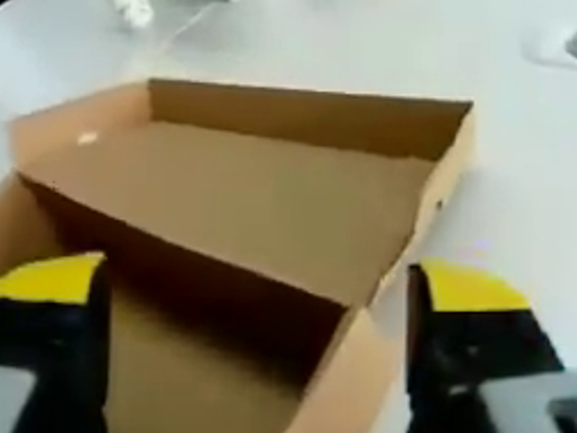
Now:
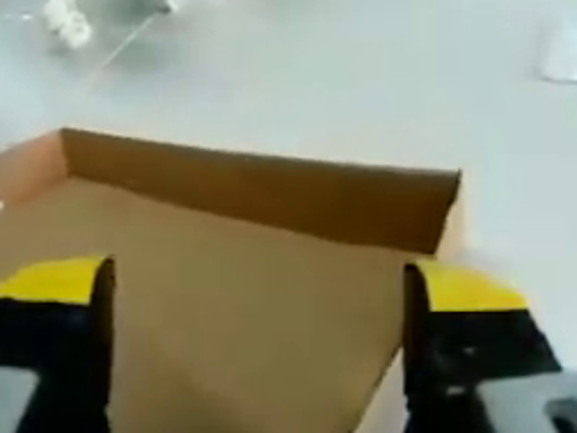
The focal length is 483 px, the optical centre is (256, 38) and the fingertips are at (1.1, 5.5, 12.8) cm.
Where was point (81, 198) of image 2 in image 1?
[161, 135]
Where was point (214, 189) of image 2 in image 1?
[272, 121]
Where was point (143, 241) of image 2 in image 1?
[211, 165]
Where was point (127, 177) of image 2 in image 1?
[201, 117]
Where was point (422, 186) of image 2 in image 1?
[439, 111]
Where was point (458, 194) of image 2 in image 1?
[467, 119]
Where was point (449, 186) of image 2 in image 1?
[461, 112]
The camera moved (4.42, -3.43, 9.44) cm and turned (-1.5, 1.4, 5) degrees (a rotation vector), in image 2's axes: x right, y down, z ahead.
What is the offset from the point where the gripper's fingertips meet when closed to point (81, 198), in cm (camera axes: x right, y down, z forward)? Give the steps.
In image 1: (161, 135)
Lens distortion: too large to triangulate
Depth by eye ≈ 30.9 cm
Right of the camera ≈ -12.3 cm
Down from the camera ≈ 11.1 cm
From the fingertips = (right, down, depth) - fingertips = (-12.3, 11.1, 30.9) - (1.1, 5.5, 12.8) = (-13.4, 5.6, 18.1) cm
Would the fingertips close on that exact spot? no
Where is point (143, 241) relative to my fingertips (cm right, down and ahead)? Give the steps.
In image 1: (211, 165)
Lens distortion: too large to triangulate
Depth by eye ≈ 23.8 cm
Right of the camera ≈ -6.1 cm
Down from the camera ≈ 10.9 cm
From the fingertips = (right, down, depth) - fingertips = (-6.1, 10.9, 23.8) - (1.1, 5.5, 12.8) = (-7.2, 5.4, 11.0) cm
Would the fingertips close on that exact spot? no
